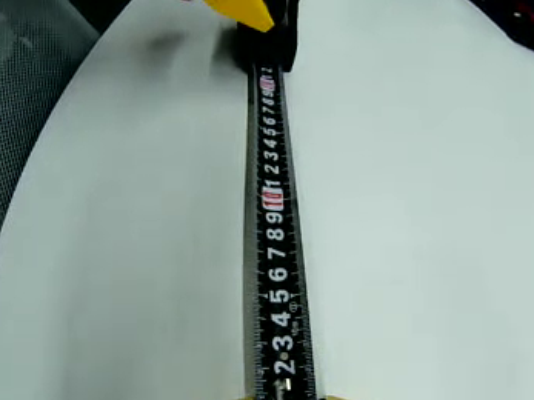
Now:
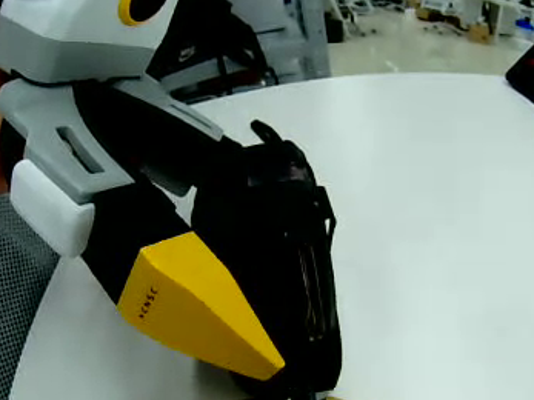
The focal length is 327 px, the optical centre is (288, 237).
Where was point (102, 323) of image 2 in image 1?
[134, 68]
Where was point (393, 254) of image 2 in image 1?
[333, 38]
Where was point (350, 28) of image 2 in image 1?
out of view
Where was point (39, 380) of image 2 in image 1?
[76, 109]
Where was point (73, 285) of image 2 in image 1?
[106, 58]
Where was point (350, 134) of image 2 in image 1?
out of view
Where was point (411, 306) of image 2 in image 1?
[342, 58]
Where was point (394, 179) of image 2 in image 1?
[342, 11]
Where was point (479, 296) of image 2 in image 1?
[386, 62]
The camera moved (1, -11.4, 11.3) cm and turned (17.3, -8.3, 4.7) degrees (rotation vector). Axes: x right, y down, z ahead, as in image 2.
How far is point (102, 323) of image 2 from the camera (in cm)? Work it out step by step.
Match in image 1: (134, 68)
Lens distortion: too large to triangulate
Depth ≈ 17.6 cm
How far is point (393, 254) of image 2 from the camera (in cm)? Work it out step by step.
Match in image 1: (333, 38)
Lens distortion: too large to triangulate
Depth ≈ 18.2 cm
